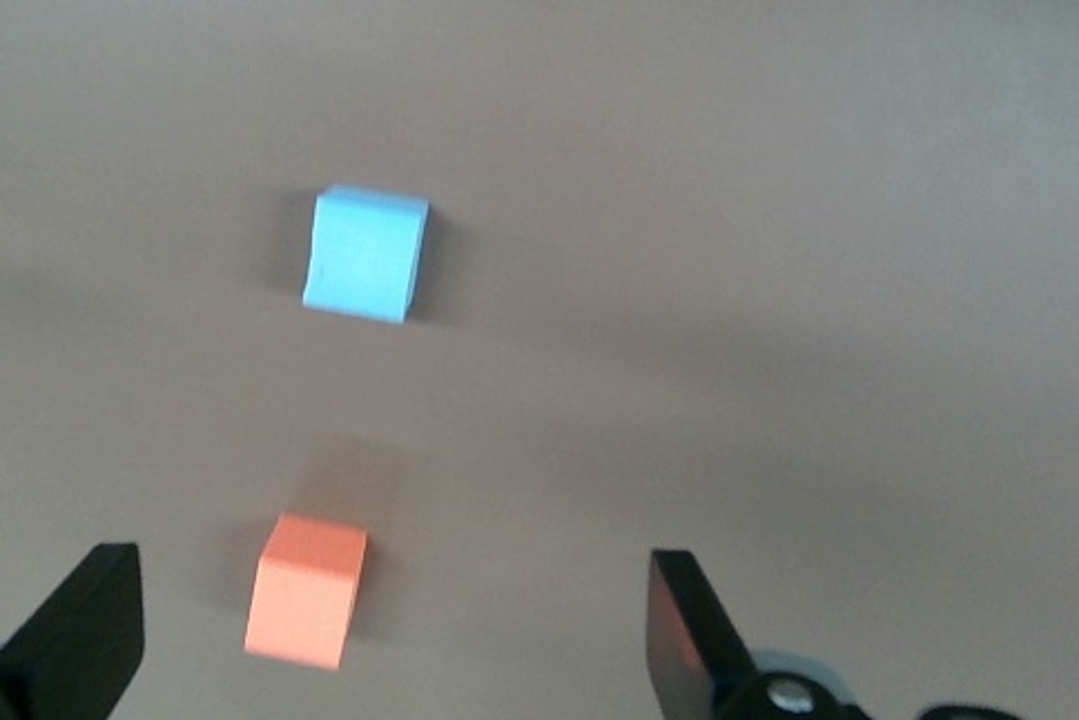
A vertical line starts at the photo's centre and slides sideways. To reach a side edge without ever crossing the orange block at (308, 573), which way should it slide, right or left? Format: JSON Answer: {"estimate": "right"}
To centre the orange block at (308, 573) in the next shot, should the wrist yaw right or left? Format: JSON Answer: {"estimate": "left"}
